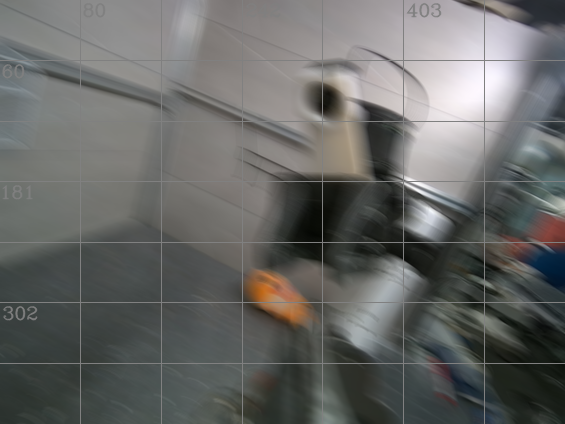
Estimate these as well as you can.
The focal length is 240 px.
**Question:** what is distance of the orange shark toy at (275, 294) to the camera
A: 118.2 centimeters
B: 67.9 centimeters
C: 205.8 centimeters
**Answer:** B

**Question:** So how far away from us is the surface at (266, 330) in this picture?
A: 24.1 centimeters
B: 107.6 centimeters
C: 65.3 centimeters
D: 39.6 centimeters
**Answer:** C

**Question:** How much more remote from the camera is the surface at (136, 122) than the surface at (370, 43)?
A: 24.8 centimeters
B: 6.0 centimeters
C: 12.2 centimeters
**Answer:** C

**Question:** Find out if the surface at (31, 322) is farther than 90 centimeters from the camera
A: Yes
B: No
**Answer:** B

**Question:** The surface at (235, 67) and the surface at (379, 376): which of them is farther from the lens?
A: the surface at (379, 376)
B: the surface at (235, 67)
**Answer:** B

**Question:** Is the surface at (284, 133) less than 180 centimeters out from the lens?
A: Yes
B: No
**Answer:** A

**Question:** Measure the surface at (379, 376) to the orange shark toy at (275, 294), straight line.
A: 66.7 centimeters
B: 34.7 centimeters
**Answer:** B

